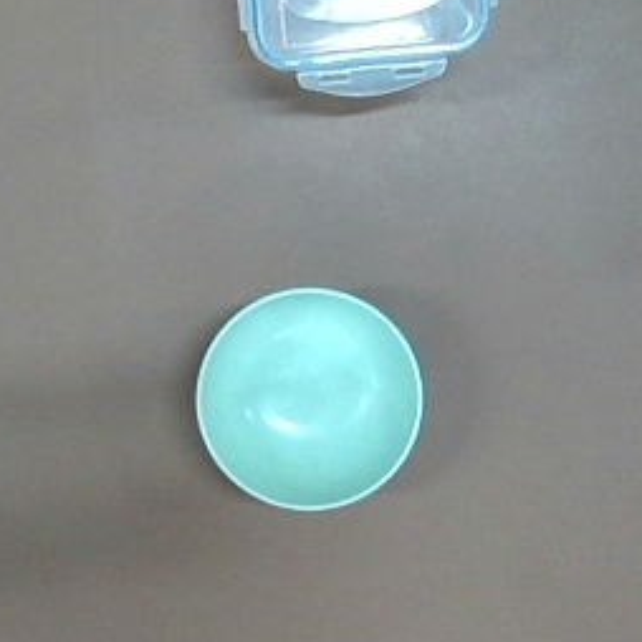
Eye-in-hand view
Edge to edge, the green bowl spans 13.9cm.
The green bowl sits 62.3cm from the camera.
